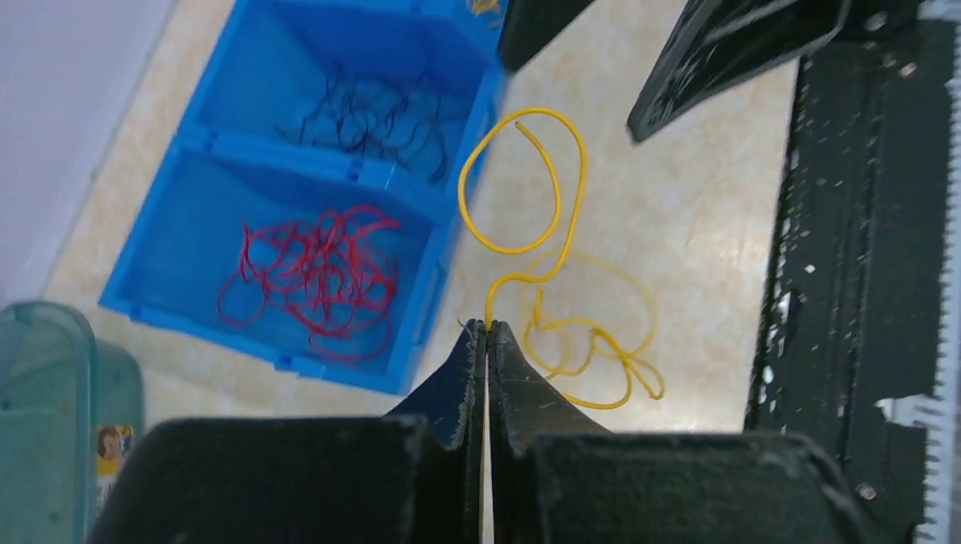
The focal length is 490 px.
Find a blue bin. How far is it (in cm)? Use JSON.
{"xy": [391, 57], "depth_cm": 46.1}
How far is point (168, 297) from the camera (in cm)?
42.1
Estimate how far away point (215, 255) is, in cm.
46.0
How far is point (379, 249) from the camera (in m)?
0.47
